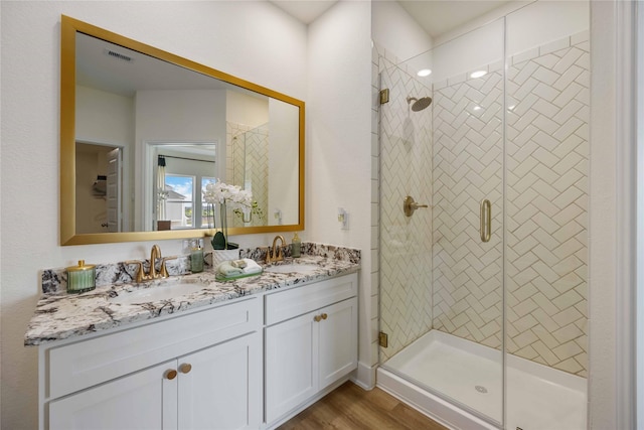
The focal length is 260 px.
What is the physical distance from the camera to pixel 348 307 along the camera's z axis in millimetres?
1812

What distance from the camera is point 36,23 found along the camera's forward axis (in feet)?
3.91

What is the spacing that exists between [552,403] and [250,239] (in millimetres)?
2261

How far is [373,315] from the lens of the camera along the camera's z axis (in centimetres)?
186

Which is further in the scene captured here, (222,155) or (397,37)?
(397,37)

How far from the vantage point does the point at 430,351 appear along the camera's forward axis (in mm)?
2188

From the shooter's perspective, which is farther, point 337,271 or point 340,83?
point 340,83

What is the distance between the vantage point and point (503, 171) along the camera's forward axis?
68.0 inches

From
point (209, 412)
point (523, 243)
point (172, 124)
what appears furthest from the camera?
point (523, 243)

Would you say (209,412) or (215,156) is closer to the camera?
(209,412)

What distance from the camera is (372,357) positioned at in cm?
184

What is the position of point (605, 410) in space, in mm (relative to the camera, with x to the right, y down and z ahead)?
(1091, 752, 1009)

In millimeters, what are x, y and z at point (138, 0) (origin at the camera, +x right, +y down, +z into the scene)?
(-1016, -1186, 1449)

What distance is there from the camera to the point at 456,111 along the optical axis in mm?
2121

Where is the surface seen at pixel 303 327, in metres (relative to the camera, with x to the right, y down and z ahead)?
(-0.11, 0.66, 1.53)

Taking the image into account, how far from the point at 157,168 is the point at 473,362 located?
104 inches

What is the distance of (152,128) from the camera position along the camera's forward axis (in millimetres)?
1527

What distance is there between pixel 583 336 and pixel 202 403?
2.31 metres

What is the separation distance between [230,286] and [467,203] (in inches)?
75.2

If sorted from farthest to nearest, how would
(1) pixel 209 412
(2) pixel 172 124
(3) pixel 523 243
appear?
(3) pixel 523 243
(2) pixel 172 124
(1) pixel 209 412

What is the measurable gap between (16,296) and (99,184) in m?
0.58

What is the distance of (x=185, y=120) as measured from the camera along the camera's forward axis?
165cm

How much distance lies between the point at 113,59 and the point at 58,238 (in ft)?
3.14
